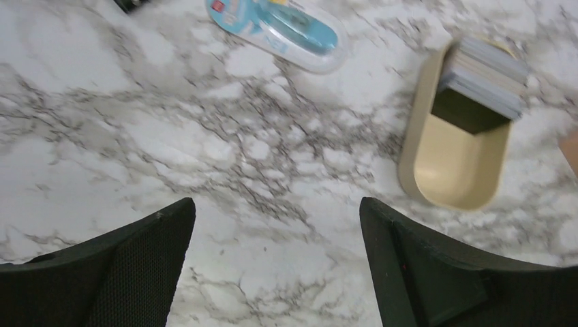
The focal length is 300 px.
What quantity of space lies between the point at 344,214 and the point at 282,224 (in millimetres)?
71

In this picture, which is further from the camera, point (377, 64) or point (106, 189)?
point (377, 64)

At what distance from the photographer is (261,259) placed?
1.057ft

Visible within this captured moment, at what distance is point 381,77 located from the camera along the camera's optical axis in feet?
1.138

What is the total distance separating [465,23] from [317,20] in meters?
0.195

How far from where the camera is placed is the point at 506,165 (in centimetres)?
36.6

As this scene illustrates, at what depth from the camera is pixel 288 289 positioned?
0.325m

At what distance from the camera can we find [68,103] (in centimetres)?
30.0

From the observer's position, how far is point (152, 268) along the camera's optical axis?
0.102 m

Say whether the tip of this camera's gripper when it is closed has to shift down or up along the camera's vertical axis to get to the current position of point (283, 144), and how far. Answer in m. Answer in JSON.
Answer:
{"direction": "up", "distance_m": 0.044}

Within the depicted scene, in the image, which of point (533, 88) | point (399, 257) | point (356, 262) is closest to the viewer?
point (399, 257)

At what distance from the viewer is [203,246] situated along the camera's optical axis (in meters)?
0.314

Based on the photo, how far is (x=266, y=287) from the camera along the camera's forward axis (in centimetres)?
32.2

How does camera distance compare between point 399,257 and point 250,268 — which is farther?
point 250,268

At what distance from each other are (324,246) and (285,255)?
4.5cm

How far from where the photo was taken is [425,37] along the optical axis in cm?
35.6

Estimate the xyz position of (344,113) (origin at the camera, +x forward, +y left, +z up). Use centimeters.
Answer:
(33.9, -6.1, 6.2)

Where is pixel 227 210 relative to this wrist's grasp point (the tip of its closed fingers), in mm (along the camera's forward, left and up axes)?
(169, 62, -29)

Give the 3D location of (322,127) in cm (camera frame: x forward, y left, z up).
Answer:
(33.5, -3.5, 4.5)

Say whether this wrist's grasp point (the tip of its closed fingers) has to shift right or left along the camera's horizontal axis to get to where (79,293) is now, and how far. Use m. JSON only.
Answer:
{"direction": "left", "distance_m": 0.041}

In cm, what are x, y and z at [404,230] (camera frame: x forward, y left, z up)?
(9.9, -3.8, -2.1)

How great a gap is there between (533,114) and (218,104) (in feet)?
1.286

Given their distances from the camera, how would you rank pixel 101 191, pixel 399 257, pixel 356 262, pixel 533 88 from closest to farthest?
pixel 399 257, pixel 101 191, pixel 356 262, pixel 533 88

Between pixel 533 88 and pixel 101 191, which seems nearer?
pixel 101 191

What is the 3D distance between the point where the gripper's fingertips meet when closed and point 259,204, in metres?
0.178

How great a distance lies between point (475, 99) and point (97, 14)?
40.0cm

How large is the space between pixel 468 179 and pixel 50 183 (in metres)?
0.458
